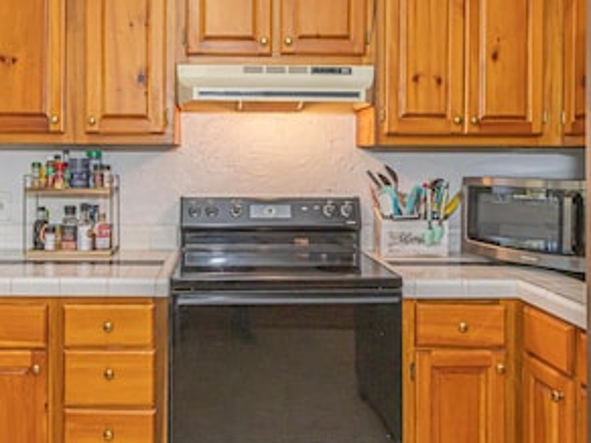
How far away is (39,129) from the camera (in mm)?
2477

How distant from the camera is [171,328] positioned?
223 centimetres

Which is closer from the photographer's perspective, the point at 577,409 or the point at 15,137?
the point at 577,409

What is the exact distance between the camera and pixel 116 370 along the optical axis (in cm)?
226

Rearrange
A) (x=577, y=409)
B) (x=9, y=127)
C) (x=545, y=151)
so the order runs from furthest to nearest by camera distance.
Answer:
(x=545, y=151)
(x=9, y=127)
(x=577, y=409)

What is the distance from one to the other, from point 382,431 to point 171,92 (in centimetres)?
140

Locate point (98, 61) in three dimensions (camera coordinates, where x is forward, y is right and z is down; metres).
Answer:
(2.48, -0.74, -0.60)

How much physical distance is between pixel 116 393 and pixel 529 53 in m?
1.95

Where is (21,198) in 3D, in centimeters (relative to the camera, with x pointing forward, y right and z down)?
(280, -116, -10)

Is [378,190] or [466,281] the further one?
[378,190]

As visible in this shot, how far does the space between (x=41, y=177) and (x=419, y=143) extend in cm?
151

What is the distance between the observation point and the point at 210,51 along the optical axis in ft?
8.31

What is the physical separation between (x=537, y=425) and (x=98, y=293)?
1.46m

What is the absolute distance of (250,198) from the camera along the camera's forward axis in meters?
2.79

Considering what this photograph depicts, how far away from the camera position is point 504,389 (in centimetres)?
240

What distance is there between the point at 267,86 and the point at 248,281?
0.70 metres

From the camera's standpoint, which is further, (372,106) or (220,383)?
(372,106)

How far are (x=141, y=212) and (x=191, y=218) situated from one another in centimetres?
27

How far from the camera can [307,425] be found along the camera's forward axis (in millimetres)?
2281

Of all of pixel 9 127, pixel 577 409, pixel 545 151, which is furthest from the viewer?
pixel 545 151

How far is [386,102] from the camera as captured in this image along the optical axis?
2.61m

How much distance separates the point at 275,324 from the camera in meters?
2.24

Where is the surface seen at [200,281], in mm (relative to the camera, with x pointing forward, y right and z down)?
(2203, -311, 189)
